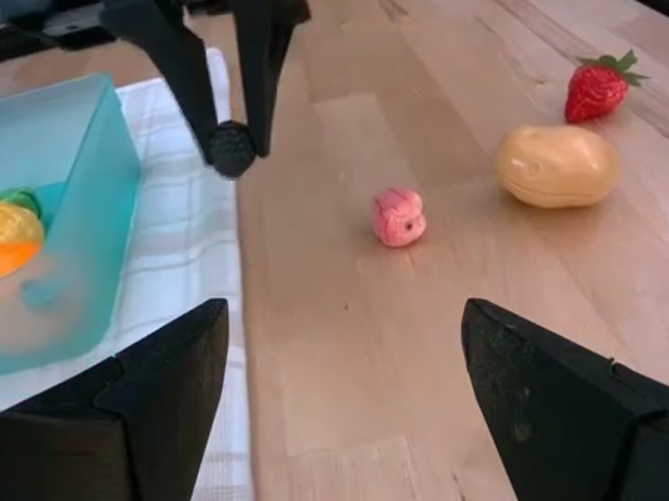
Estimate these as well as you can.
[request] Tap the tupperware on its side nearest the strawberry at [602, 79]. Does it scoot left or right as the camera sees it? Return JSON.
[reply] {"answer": "left"}
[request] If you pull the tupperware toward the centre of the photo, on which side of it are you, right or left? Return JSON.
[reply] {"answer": "right"}
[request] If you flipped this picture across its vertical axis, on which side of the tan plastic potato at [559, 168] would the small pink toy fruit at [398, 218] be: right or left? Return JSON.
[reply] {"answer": "right"}
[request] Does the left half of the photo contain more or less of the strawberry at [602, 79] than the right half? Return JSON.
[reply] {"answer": "less"}
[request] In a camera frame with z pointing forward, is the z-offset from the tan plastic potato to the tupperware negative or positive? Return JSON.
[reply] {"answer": "positive"}
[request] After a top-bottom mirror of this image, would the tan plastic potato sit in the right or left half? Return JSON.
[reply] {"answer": "right"}
